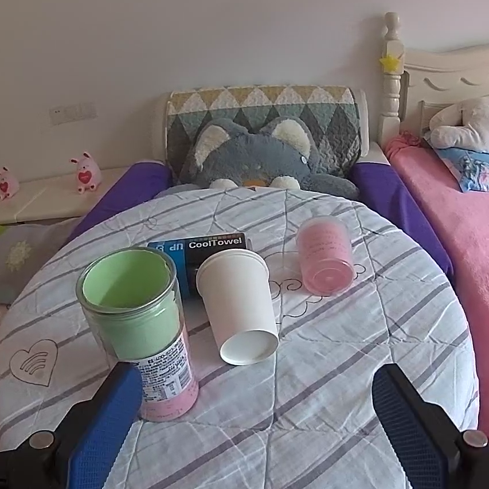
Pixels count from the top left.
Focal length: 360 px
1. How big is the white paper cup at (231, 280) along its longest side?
10.9 cm
